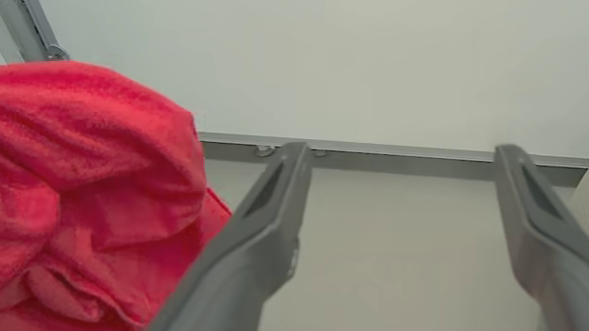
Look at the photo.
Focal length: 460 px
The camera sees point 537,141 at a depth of 65.6 centimetres.
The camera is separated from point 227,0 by 67.1 centimetres.
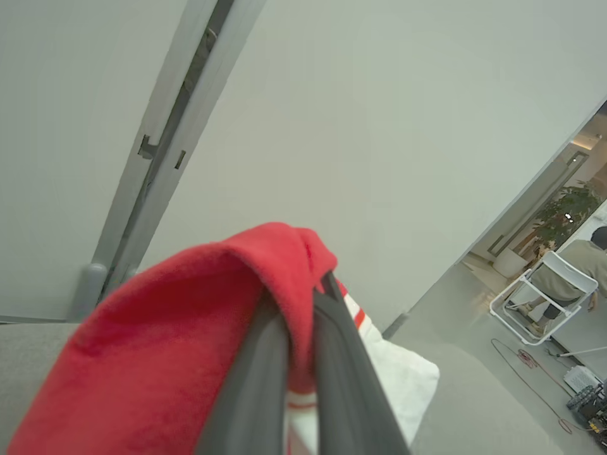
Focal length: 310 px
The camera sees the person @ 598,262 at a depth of 248.9 centimetres.
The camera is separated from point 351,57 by 52.7 centimetres.
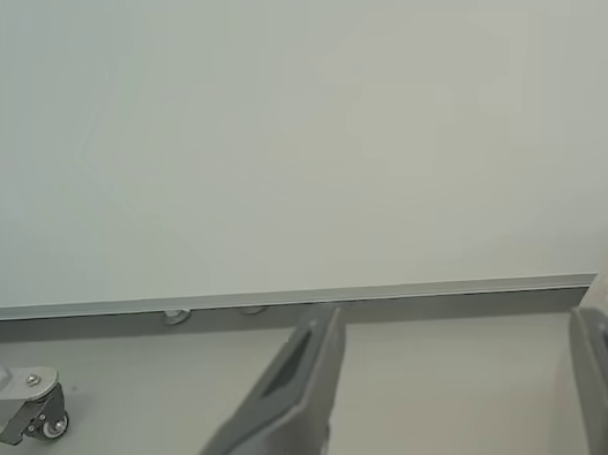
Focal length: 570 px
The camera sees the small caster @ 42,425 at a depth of 68.4 centimetres.
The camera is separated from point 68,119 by 63.2 centimetres.
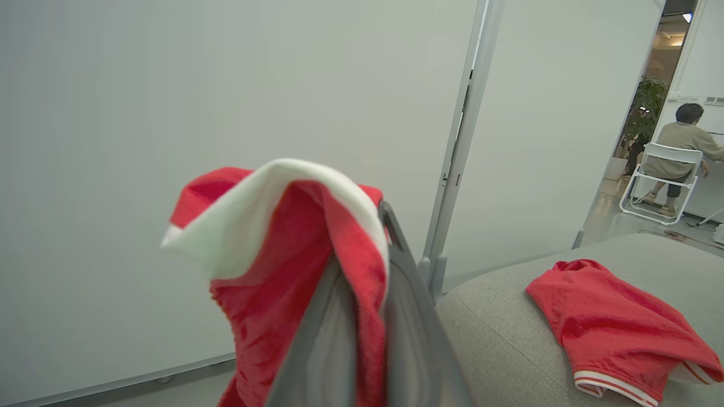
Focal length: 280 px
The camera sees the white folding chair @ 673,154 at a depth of 238.0 centimetres.
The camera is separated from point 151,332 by 51.6 centimetres.
